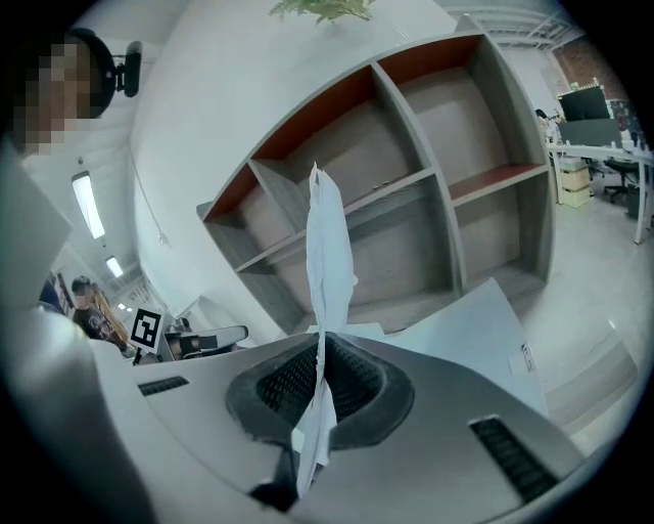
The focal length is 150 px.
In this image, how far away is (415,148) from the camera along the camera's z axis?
0.762 ft

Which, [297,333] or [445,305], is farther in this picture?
[297,333]

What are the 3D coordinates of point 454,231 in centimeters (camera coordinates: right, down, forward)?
(22.9, -5.0, 23.0)

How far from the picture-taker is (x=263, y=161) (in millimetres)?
320

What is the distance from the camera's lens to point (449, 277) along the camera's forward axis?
1.242 ft

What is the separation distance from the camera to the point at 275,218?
0.497 meters

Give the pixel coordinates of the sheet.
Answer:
[329,255]

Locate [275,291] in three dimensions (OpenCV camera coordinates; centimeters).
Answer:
(-21.6, 13.1, 61.5)

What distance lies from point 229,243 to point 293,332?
0.434m

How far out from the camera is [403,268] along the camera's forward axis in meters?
0.435

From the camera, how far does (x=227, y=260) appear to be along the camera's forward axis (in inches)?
19.01

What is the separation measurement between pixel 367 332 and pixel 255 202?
1.777 feet

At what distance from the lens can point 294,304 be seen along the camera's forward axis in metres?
0.669

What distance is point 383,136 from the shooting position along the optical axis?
0.291 metres

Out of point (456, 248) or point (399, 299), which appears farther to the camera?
point (399, 299)

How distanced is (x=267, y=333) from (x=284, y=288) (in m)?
0.549

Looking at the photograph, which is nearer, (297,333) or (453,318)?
(453,318)

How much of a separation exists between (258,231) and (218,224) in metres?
0.150
